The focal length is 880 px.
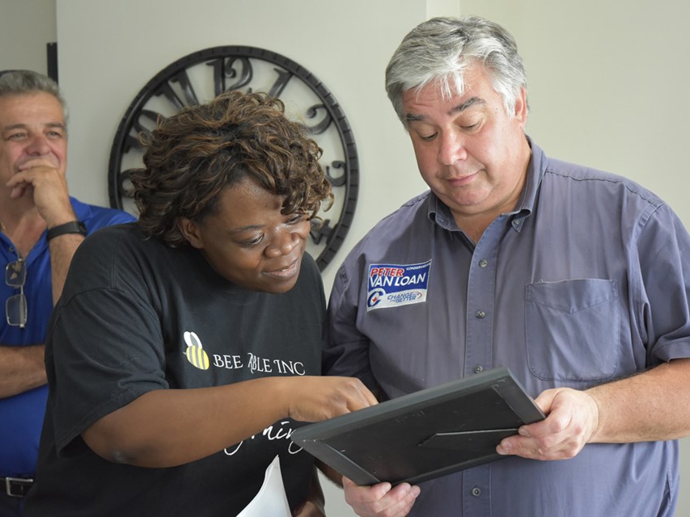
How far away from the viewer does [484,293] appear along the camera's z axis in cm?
158

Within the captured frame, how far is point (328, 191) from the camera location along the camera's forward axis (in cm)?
159

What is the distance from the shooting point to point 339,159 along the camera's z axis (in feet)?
9.57

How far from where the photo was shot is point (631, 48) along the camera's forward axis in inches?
109

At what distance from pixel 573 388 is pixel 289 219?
0.56 meters

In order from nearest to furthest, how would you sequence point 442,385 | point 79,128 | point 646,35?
point 442,385, point 646,35, point 79,128

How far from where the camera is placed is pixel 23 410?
2.19 m

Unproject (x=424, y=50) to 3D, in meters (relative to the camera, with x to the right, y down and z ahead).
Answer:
(0.14, -0.37, 1.56)

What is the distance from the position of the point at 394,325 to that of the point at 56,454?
2.10 ft

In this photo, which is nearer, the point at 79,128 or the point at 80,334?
the point at 80,334

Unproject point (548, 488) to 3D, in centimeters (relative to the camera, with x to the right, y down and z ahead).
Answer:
(34, 39, 147)

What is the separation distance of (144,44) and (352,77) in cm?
81

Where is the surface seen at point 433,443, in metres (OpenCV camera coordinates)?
(0.13, 0.28, 1.32)

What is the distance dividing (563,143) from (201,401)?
192cm

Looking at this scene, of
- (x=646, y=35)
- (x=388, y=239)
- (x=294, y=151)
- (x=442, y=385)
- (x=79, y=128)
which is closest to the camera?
(x=442, y=385)

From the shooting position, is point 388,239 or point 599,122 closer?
point 388,239

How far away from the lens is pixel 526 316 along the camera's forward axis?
1531 millimetres

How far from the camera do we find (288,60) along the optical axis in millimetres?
2941

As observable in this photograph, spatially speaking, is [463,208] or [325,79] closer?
[463,208]

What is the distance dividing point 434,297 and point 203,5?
6.09ft

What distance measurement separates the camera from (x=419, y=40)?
1.58 meters

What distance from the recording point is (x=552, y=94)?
291cm

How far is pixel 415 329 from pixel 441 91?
0.44m
